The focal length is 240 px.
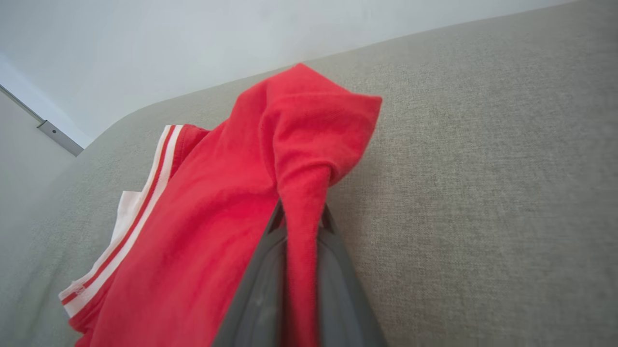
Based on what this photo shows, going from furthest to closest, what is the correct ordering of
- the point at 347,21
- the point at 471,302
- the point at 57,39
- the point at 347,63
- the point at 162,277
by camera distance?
the point at 57,39
the point at 347,21
the point at 347,63
the point at 162,277
the point at 471,302

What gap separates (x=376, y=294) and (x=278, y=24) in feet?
1.726

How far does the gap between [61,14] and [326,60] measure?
0.725 meters

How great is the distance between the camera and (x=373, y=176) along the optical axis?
157 millimetres

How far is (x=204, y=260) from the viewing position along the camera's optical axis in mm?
123

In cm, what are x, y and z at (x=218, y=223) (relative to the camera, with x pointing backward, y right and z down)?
(-13.0, -4.9, 1.7)

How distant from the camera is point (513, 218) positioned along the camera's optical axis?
113 mm

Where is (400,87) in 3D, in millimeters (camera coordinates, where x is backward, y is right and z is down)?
(-206, 81, -91)

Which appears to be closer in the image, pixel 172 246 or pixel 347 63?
pixel 172 246

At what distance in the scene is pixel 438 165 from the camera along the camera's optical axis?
0.145m

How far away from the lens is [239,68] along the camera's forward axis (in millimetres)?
555

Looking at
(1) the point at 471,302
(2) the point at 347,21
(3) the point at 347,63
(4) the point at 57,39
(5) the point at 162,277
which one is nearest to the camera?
(1) the point at 471,302

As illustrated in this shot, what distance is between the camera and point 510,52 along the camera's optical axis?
19.0 centimetres

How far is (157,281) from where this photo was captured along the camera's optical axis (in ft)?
0.430

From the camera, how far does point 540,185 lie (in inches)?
4.62

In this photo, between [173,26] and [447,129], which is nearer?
[447,129]

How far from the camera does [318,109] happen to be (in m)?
0.099

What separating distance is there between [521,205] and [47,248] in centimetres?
42.7

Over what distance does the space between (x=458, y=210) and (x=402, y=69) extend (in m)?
0.163

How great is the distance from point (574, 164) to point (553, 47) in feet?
0.425

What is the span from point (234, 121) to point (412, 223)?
0.119m

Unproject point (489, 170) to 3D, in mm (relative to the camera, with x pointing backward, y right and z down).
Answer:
(-132, 102, -12)

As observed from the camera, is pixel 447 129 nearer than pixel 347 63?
Yes
